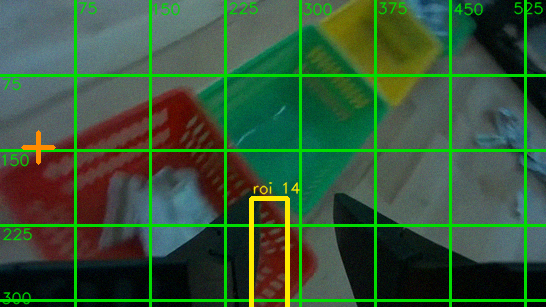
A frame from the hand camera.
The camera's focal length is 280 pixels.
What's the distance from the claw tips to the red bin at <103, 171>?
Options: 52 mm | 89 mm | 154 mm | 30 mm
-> 154 mm
